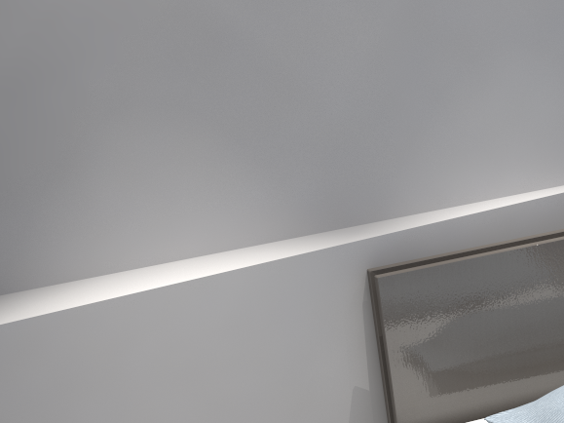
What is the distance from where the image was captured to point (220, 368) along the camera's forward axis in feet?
6.82

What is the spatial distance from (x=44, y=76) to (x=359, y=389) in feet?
3.61

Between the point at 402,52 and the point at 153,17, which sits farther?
the point at 402,52

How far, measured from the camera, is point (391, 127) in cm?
225

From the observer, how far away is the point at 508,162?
2.34 meters

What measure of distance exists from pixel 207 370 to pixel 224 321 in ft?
0.42

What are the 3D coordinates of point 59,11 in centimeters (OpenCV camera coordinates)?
(-52, -47, 202)

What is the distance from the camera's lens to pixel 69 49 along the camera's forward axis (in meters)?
2.04

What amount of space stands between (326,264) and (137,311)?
0.47m

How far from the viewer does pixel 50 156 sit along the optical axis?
6.81 ft

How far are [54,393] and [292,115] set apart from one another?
882 mm

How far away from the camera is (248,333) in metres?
2.09

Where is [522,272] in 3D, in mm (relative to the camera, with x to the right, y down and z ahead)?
(602, 153, 2163)

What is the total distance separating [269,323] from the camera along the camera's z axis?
210cm

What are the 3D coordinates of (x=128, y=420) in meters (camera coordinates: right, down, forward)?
(-0.36, 0.49, 2.03)

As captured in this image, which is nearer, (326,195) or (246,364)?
(246,364)

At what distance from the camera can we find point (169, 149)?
2134 millimetres

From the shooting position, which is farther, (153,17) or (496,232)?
(496,232)

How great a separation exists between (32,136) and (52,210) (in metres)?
0.18

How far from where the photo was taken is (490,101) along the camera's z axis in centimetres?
229

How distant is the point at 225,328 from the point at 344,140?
1.88 feet
